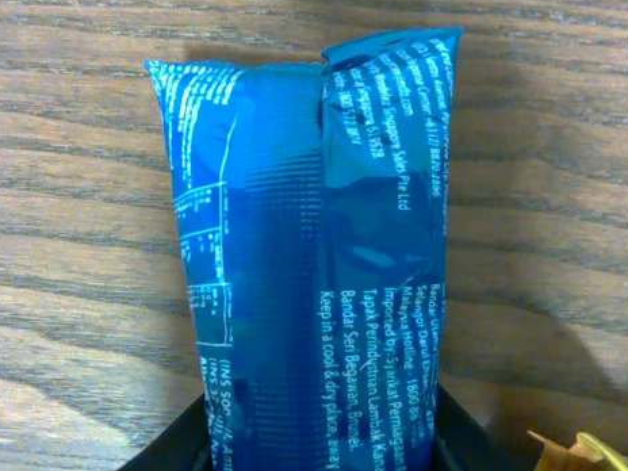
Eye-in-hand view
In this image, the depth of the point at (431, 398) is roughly 0.07 m.
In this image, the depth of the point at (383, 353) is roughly 0.07 m.
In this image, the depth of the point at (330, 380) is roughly 0.06 m.
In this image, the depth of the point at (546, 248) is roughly 0.10 m.
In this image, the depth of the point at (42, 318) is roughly 0.10 m.
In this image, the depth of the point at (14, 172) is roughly 0.11 m.
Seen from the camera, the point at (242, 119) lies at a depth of 0.07 m.
